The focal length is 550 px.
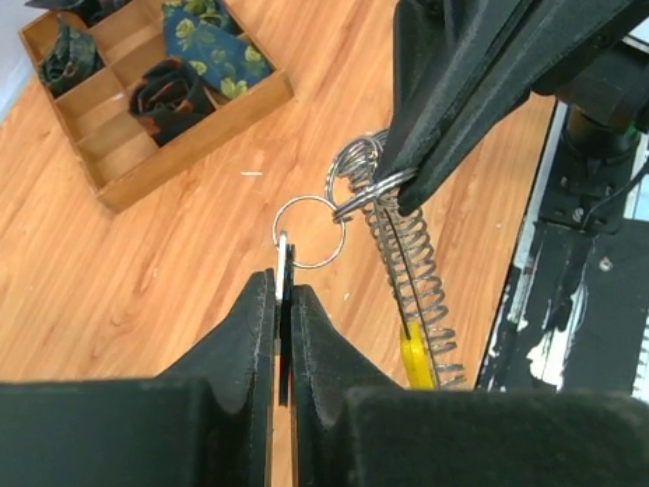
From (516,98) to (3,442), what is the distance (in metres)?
0.126

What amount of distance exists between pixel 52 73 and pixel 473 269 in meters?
0.572

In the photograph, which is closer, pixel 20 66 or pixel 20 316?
pixel 20 316

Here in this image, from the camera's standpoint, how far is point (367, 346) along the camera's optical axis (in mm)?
530

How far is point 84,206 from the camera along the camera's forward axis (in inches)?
26.01

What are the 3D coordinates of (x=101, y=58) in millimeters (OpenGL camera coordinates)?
(-296, 246, -695)

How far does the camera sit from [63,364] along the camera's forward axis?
0.583m

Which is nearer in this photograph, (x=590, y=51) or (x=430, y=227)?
(x=590, y=51)

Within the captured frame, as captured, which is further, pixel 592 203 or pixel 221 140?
pixel 221 140

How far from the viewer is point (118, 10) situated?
72.0cm

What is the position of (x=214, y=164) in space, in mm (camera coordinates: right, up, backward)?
(-132, 95, -646)

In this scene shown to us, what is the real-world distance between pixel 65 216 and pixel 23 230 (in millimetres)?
60

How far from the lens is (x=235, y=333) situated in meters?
0.101

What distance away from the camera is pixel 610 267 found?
0.512 m

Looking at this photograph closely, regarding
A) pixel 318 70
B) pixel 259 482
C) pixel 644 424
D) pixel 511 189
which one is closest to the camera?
pixel 644 424

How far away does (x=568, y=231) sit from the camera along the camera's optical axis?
53.6 centimetres

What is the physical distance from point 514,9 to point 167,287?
0.529 metres

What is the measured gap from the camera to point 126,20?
0.729 metres

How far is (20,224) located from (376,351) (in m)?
0.478

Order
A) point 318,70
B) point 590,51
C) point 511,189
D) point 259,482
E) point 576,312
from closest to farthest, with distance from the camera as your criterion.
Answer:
1. point 259,482
2. point 590,51
3. point 576,312
4. point 511,189
5. point 318,70

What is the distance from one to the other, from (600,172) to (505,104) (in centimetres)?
47.0

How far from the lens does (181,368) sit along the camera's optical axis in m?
0.084

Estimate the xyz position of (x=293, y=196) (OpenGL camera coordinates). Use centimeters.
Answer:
(-3.6, 5.2, -60.9)
